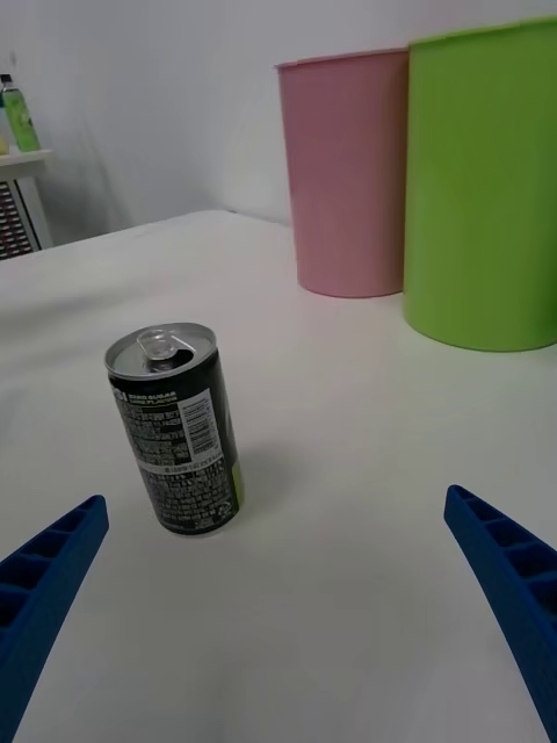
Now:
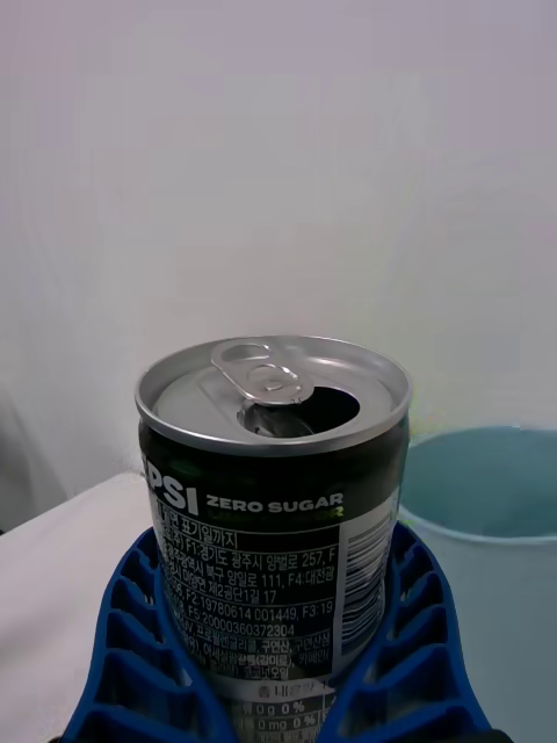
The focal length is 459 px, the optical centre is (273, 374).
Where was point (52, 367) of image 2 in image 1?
[144, 79]
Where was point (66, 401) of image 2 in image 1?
[156, 125]
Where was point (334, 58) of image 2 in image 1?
out of view
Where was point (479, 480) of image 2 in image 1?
out of view
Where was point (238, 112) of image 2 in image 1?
out of view
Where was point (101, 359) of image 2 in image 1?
[203, 50]
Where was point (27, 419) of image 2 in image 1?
[111, 161]
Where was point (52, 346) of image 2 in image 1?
[145, 46]
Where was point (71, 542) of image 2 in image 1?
[157, 247]
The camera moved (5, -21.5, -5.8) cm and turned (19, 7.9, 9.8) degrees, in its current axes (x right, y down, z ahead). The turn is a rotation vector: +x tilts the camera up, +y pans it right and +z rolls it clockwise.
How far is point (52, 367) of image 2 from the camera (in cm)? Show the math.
In image 1: (144, 79)
Lens distortion: too large to triangulate
Depth by eye: about 115.6 cm
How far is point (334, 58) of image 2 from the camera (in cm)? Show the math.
In image 1: out of view, so can't triangulate
Depth by eye: about 42.6 cm
